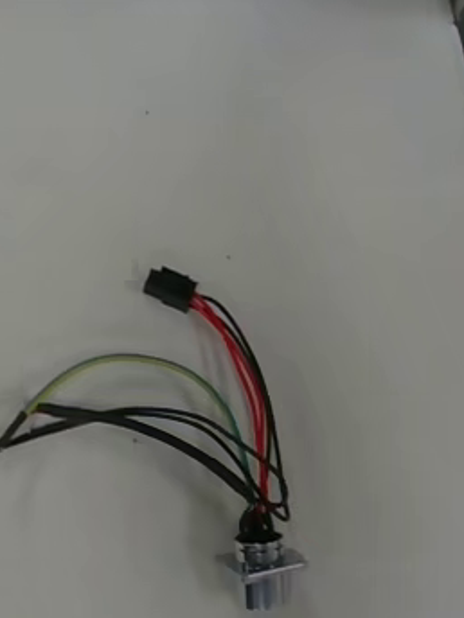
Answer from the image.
What distance is the round flanged metal socket at pixel column 265, row 565 from the camera at? -> Approximately 29.0 centimetres.
Report the depth value at the black plug at pixel column 169, row 284. -> Approximately 35.1 centimetres.
checking depth order, pixel column 29, row 196 or pixel column 355, row 51 nearer the camera? -> Pixel column 29, row 196.
Camera distance of pixel column 448, row 541? -> Approximately 33.5 centimetres.
